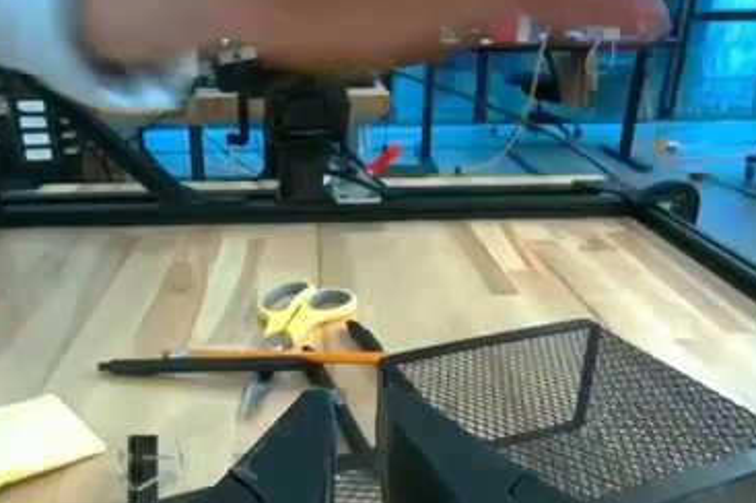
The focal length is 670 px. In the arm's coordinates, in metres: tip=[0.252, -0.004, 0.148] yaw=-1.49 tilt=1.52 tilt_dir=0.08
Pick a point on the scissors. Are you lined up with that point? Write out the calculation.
Scissors: pixel (299, 306)
Where the gripper would land if it went straight down: below the picture
Gap right in the picture ≈ -0.022 m
Gap up in the picture ≈ 0.363 m
Picture right, in the arm's axes = (cos(yaw), sin(yaw)) = (cos(-1.49), sin(-1.49)) = (0.081, -0.997)
Picture up, in the arm's axes = (-sin(yaw), cos(yaw)) = (0.997, 0.081)
Move = gap right × picture right + gap up × picture up = -0.022 × (0.081, -0.997) + 0.363 × (0.997, 0.081) = (0.360, 0.051) m
Goal = tip + move = (0.252, -0.004) + (0.360, 0.051) = (0.612, 0.047) m
Distance to move = √(0.360² + 0.051²) = 0.364 m
Lined up (within 0.02 m)? 0.364 ≥ 0.02, so no
